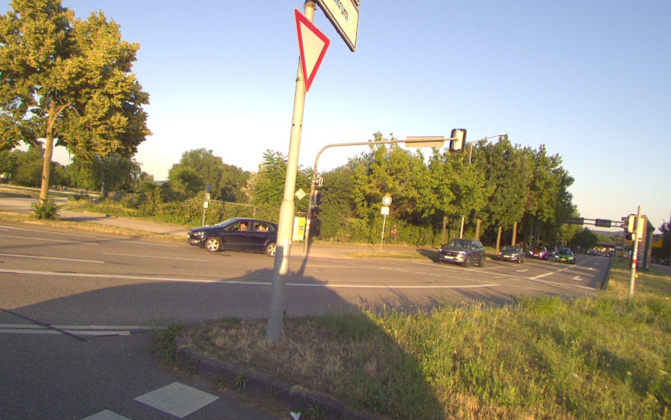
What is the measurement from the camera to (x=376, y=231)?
35.3 meters

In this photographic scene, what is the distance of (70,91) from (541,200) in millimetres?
53489

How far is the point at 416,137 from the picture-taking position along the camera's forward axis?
20.1 m

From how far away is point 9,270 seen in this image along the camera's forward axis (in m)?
7.65

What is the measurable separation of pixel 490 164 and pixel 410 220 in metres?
10.9

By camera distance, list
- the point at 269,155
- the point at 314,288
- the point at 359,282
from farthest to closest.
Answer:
the point at 269,155 > the point at 359,282 > the point at 314,288

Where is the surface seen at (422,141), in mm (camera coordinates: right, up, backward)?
(3753, 2893, -19881)

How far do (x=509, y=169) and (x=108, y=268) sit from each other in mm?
37646

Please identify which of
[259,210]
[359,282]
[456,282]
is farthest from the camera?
[259,210]

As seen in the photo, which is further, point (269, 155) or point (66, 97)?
point (269, 155)

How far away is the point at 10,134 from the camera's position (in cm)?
1866

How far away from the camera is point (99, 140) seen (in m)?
18.8

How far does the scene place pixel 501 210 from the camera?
147 ft

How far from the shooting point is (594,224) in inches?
3086

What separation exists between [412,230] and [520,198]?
611 inches

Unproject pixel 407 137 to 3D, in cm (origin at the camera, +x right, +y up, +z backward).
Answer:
(321, 314, -2030)

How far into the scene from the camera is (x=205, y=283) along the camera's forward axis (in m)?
9.16

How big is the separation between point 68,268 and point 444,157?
30.1m

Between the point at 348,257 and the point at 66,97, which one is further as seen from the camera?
the point at 348,257

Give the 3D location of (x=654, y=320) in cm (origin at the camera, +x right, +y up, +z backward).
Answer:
(681, -228, -1005)

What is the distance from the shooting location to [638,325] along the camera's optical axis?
9.50m

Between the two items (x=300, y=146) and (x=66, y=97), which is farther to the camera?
(x=66, y=97)

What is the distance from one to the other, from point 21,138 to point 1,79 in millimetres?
2769
